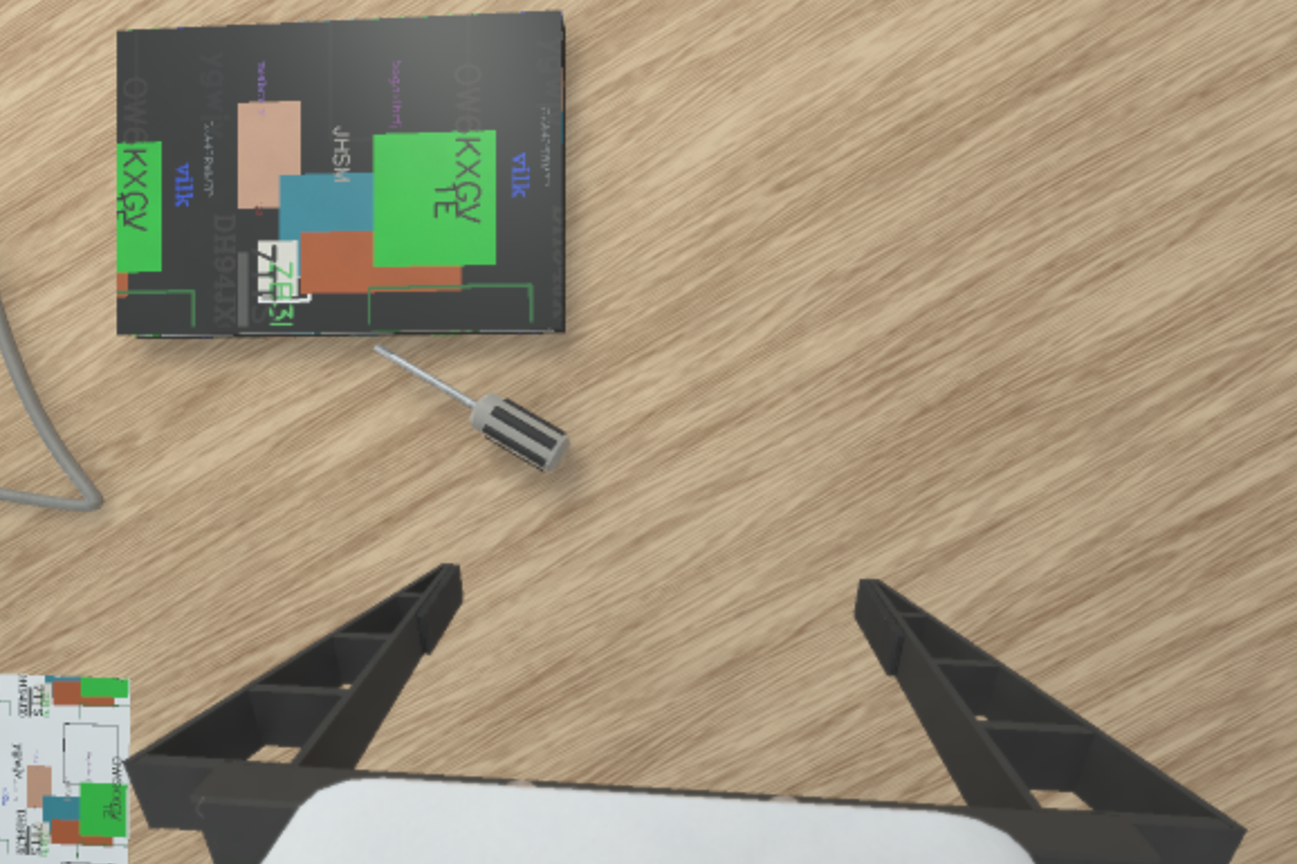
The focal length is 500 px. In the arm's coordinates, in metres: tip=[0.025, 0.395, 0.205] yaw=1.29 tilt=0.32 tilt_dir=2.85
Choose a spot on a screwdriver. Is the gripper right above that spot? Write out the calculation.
Screwdriver: pixel (501, 420)
Where the gripper would land: (655, 513)
Error right in the image ≈ -0.077 m
Error up in the image ≈ 0.047 m
Image right, in the arm's axes = (cos(yaw), sin(yaw)) = (cos(1.29), sin(1.29)) = (0.277, 0.961)
Image up, in the arm's axes = (-sin(yaw), cos(yaw)) = (-0.961, 0.277)
Move = error right * image right + error up * image up = -0.077 * (0.277, 0.961) + 0.047 * (-0.961, 0.277) = (-0.066, -0.061) m
Target = tip + move = (0.025, 0.395) + (-0.066, -0.061) = (-0.041, 0.334) m
Distance to move = sqrt((-0.066)^2 + (-0.061)^2) = 0.090 m
Lined up (within 0.02 m)? 0.090 >= 0.02, so no
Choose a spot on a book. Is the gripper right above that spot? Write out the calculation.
Book: pixel (342, 178)
Where the gripper would land: (655, 513)
Error right in the image ≈ -0.169 m
Error up in the image ≈ 0.172 m
Image right, in the arm's axes = (cos(yaw), sin(yaw)) = (cos(1.29), sin(1.29)) = (0.277, 0.961)
Image up, in the arm's axes = (-sin(yaw), cos(yaw)) = (-0.961, 0.277)
Move = error right * image right + error up * image up = -0.169 * (0.277, 0.961) + 0.172 * (-0.961, 0.277) = (-0.212, -0.115) m
Target = tip + move = (0.025, 0.395) + (-0.212, -0.115) = (-0.187, 0.280) m
Distance to move = sqrt((-0.212)^2 + (-0.115)^2) = 0.241 m
Lined up (within 0.02 m)? 0.241 >= 0.02, so no
